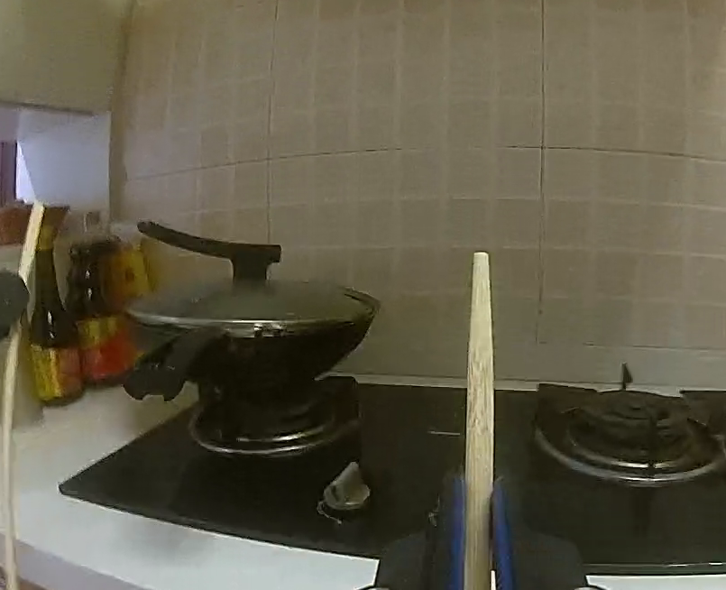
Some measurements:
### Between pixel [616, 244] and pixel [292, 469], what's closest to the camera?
That's pixel [292, 469].

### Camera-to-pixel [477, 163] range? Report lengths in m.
It's 0.802 m away.

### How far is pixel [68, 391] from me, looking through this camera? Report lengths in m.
I'd say 0.769 m.

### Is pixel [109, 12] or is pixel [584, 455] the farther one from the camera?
It would be pixel [109, 12].

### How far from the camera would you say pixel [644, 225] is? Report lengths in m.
The camera is 0.732 m from pixel [644, 225].

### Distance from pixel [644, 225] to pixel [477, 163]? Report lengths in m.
Looks like 0.264 m.

